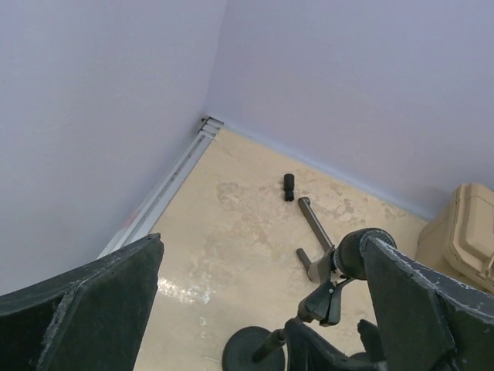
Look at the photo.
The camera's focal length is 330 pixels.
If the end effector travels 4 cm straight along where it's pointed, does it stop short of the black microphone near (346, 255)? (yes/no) yes
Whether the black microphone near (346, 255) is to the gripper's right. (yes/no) yes
